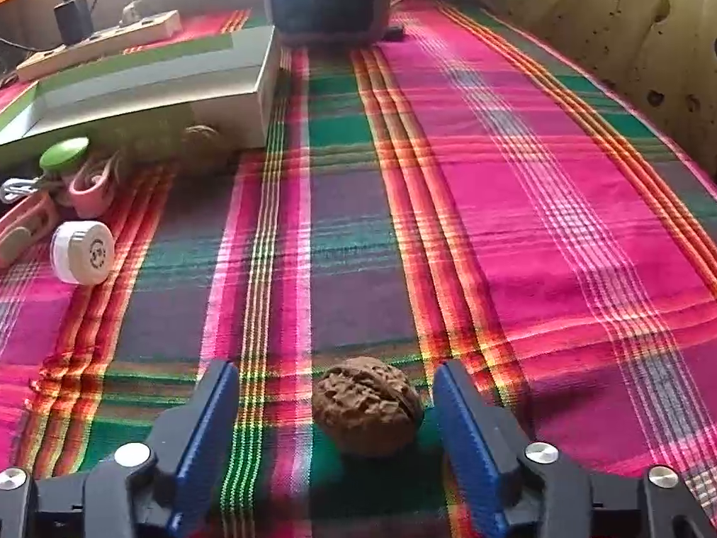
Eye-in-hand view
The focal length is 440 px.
- When swapping the brown walnut near (369, 407) and the jar near (81, 252), which object travels toward the left of the frame: the brown walnut near (369, 407) or the jar near (81, 252)?
= the brown walnut
- If the robot collected items in top-down order as shown in the photo, which of the brown walnut near (369, 407) or the jar near (81, 252) would be collected earlier?
= the jar
- If some code reports x(the brown walnut near (369, 407)) > x(the jar near (81, 252)) for this photo, which way across the image, left or right, does its x-axis run?
= right
